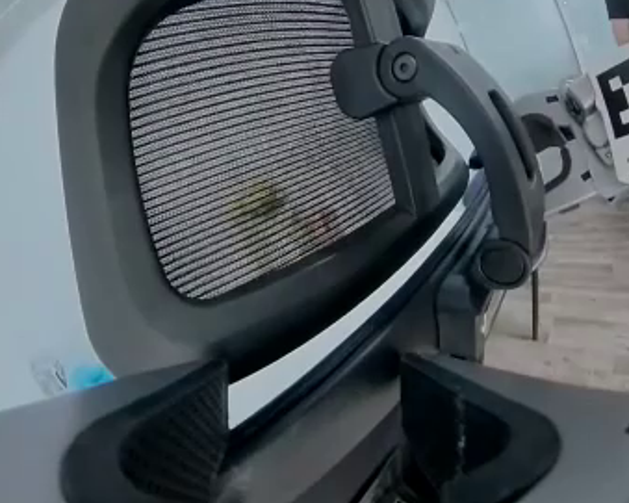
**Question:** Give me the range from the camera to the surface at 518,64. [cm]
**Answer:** 182.4 centimeters

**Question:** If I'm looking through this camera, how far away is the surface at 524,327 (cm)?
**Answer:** 124.2 centimeters

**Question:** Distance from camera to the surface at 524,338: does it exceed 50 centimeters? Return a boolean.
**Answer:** True

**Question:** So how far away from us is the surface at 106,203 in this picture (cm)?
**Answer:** 8.0 centimeters

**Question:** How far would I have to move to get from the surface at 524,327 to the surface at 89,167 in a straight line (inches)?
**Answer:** 66.4 inches

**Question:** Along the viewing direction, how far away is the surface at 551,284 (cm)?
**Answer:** 135.0 centimeters

